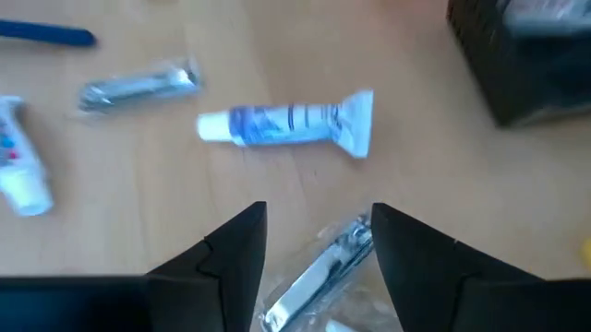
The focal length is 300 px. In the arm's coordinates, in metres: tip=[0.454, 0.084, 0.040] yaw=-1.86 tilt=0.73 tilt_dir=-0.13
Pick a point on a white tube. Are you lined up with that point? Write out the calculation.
White tube: pixel (292, 124)
Spot straight below the gripper: (327, 235)
Offset right in the image ≈ -0.016 m
Offset up in the image ≈ 0.055 m
Image right, in the arm's axes = (cos(yaw), sin(yaw)) = (cos(-1.86), sin(-1.86)) = (-0.285, -0.958)
Image up, in the arm's axes = (-sin(yaw), cos(yaw)) = (0.958, -0.285)
Move = offset right · image right + offset up · image up = -0.016 · (-0.285, -0.958) + 0.055 · (0.958, -0.285) = (0.057, 0.000) m
Goal = tip + move = (0.454, 0.084) + (0.057, 0.000) = (0.511, 0.084) m
Distance to move = √(0.057² + 0.000²) = 0.057 m
Lined up (within 0.02 m)? 0.057 ≥ 0.02, so no
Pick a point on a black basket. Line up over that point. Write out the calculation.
Black basket: pixel (532, 70)
Spot straight below the gripper: (327, 235)
Offset right in the image ≈ 0.091 m
Offset up in the image ≈ 0.063 m
Image right, in the arm's axes = (cos(yaw), sin(yaw)) = (cos(-1.86), sin(-1.86)) = (-0.285, -0.958)
Image up, in the arm's axes = (-sin(yaw), cos(yaw)) = (0.958, -0.285)
Move = offset right · image right + offset up · image up = 0.091 · (-0.285, -0.958) + 0.063 · (0.958, -0.285) = (0.034, -0.105) m
Goal = tip + move = (0.454, 0.084) + (0.034, -0.105) = (0.488, -0.021) m
Distance to move = √(0.034² + (-0.105)²) = 0.110 m
Lined up to begin with (within 0.02 m)? 0.110 ≥ 0.02, so no
